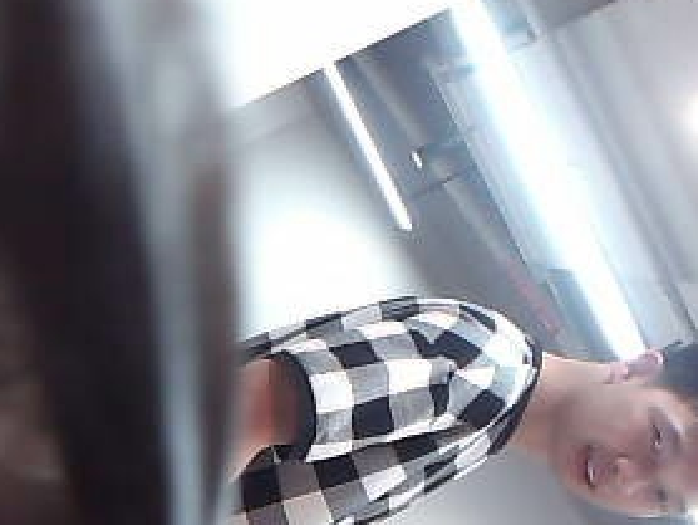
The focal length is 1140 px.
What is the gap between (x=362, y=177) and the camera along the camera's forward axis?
20.759 ft

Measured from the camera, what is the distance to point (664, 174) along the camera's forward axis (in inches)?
157.70

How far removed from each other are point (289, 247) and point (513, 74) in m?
2.09

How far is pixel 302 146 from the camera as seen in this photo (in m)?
6.34

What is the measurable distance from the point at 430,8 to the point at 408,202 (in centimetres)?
381.6

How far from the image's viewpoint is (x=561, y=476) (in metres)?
1.40

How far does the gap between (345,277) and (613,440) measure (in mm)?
4604

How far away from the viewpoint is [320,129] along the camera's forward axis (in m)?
6.43

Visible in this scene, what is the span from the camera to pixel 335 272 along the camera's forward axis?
19.537 feet

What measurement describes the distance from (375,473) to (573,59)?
3080 mm

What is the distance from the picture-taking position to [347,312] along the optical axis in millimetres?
1342

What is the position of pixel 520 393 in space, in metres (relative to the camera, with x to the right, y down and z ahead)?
(0.193, 0.145, 1.325)

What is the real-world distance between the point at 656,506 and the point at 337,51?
1.23m

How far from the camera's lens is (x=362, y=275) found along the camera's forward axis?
599.0 centimetres

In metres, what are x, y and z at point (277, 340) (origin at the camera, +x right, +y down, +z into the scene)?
(-0.080, 0.086, 1.282)

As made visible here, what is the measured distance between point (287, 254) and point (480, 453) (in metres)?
4.63

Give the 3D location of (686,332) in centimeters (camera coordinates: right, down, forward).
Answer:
(120.9, 24.4, 424.6)

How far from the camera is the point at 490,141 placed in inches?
210.37
